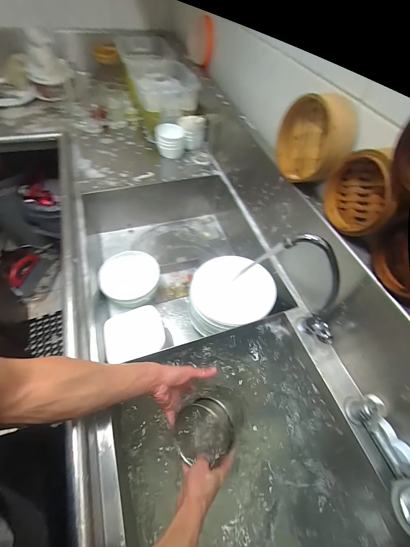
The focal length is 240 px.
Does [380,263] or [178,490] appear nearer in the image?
[380,263]

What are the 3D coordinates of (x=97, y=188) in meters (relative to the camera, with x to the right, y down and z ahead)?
(-0.381, -0.299, 0.852)

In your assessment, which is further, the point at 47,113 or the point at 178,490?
the point at 47,113

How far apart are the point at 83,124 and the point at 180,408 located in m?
1.28

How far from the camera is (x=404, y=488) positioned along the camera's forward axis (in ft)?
1.22

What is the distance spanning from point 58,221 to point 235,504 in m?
1.24

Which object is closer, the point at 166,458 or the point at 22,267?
the point at 166,458

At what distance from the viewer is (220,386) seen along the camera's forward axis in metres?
0.56

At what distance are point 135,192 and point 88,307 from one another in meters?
0.49

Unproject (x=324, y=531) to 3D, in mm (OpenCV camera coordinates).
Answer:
(216, 466, 435)

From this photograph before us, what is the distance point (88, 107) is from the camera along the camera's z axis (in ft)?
3.64

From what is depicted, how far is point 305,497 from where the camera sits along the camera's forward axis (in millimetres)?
450

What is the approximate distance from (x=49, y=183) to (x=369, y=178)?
145.4 cm

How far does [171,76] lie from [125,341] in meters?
1.25

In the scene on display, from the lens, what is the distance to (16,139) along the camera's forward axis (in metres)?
0.91

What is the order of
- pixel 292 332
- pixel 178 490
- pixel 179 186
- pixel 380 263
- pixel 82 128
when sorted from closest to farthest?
1. pixel 380 263
2. pixel 178 490
3. pixel 292 332
4. pixel 179 186
5. pixel 82 128

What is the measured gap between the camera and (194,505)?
38.5 centimetres

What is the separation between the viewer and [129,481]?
462 millimetres

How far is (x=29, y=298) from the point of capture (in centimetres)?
140.6

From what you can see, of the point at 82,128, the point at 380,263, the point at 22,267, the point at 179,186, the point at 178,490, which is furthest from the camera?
the point at 22,267

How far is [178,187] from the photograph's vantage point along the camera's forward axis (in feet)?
3.07

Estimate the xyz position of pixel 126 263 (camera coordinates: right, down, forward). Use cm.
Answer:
(-28.2, -3.7, 85.9)

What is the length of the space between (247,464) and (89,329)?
0.45m
